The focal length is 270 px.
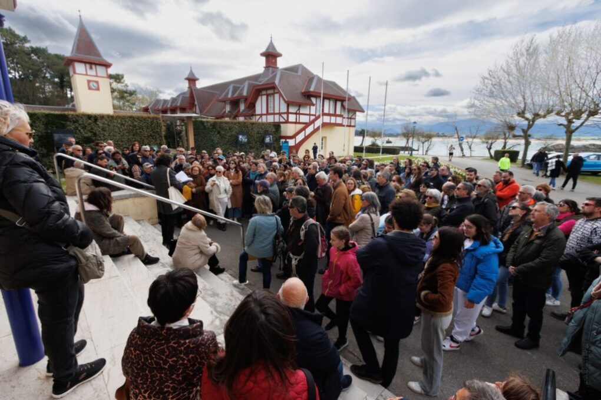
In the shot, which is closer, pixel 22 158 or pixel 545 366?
pixel 22 158

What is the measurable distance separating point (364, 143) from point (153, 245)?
2439 cm

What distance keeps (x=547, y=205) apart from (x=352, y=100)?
104 feet

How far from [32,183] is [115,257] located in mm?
3154

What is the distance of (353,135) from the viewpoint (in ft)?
104

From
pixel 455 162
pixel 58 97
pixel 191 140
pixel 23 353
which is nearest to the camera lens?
pixel 23 353

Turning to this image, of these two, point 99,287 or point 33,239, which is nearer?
point 33,239

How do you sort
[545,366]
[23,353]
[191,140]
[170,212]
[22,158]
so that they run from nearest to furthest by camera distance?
[22,158] < [23,353] < [545,366] < [170,212] < [191,140]

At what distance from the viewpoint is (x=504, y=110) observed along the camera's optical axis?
2119 centimetres

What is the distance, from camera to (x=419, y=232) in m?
4.13

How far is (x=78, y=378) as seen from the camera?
2.06m

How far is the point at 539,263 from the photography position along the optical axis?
3.22 metres

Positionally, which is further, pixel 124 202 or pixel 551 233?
pixel 124 202

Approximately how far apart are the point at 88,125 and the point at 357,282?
51.8 feet

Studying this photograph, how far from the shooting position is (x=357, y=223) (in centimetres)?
428

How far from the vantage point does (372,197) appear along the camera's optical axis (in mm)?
4328

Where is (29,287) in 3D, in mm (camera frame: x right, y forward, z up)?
(-1804, 1766, -586)

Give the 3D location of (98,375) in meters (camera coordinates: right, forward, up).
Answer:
(-1.68, 2.21, -1.46)

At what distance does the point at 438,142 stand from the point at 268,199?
63924 millimetres

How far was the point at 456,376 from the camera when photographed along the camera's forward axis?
10.1 feet

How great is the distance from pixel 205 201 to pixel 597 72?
2106 cm

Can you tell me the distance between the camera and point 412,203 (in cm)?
244

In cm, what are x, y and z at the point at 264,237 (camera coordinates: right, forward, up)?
(-59, 430, -61)
